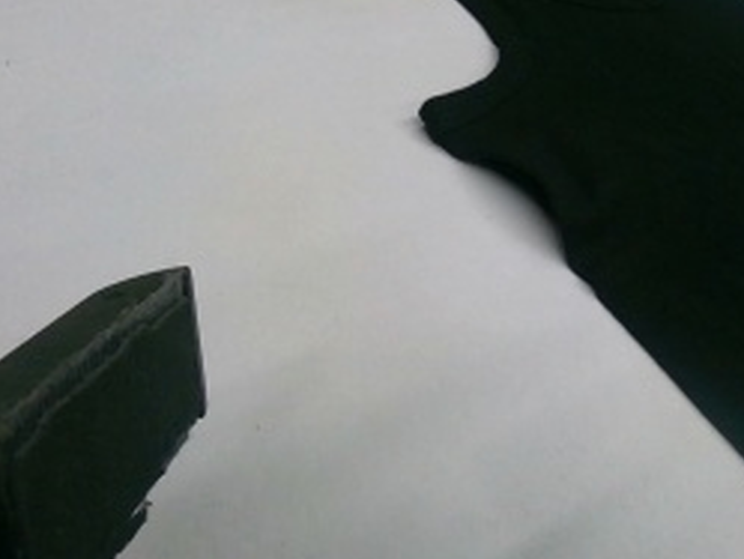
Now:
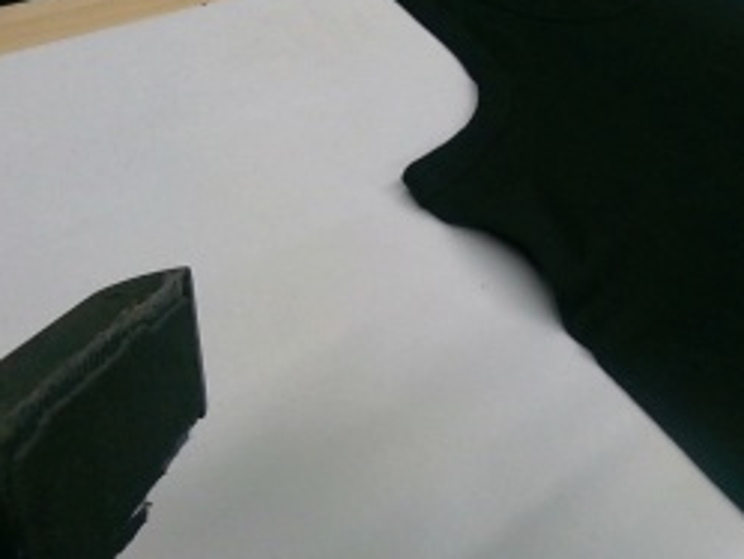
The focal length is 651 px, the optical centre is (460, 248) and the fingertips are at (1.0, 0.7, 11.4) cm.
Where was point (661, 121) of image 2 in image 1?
[674, 100]
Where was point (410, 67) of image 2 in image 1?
[434, 24]
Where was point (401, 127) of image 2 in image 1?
[420, 71]
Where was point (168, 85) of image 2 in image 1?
[196, 8]
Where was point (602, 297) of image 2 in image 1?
[606, 239]
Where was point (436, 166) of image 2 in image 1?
[453, 107]
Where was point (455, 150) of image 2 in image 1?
[473, 97]
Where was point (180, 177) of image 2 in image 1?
[199, 88]
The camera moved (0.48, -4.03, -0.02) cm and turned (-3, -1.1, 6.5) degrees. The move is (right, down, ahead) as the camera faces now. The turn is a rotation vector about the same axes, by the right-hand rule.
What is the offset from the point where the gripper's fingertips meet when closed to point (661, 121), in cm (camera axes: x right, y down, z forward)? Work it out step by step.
In image 1: (674, 100)
Lens distortion: small
Corrected for the turn = (674, 100) rotated by (3, 1.1, -6.5) degrees = (671, 38)
Parallax in y = 38 - 121 = -83 px
Pixels from centre = 38 - 248 = -210 px
Depth = (focal length * move down - pixels from centre * move ahead) / parallax = (651 * (-4.03) - (-210) * (-0.02)) / (-83) = (-2623.53 - 4.2) / (-83) = -2627.73 / (-83) = 31.7 cm
Right of the camera = (x - centre x) * depth / focal length = (661 - 460) * 31.7 / 651 = 9.8 cm
Down from the camera = (y - centre y) * depth / focal length = (121 - 248) * 31.7 / 651 = -6.2 cm
From the fingertips = (right, down, depth) - fingertips = (9.8, -6.2, 31.7) - (1.0, 0.7, 11.4) = (8.8, -6.9, 20.3) cm
Between the fingers? no
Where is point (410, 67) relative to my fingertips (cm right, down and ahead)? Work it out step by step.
In image 1: (434, 24)
Lens distortion: small
Corrected for the turn = (434, 24) rotated by (3, 1.1, -6.5) degrees = (418, -11)
Parallax in y = -11 - 67 = -78 px
Pixels from centre = -11 - 248 = -259 px
Depth = (focal length * move down - pixels from centre * move ahead) / parallax = (651 * (-4.03) - (-259) * (-0.02)) / (-78) = (-2623.53 - 5.18) / (-78) = -2628.71 / (-78) = 33.7 cm
Right of the camera = (x - centre x) * depth / focal length = (410 - 460) * 33.7 / 651 = -2.6 cm
Down from the camera = (y - centre y) * depth / focal length = (67 - 248) * 33.7 / 651 = -9.4 cm
From the fingertips = (right, down, depth) - fingertips = (-2.6, -9.4, 33.7) - (1.0, 0.7, 11.4) = (-3.6, -10.1, 22.3) cm
Between the fingers? no
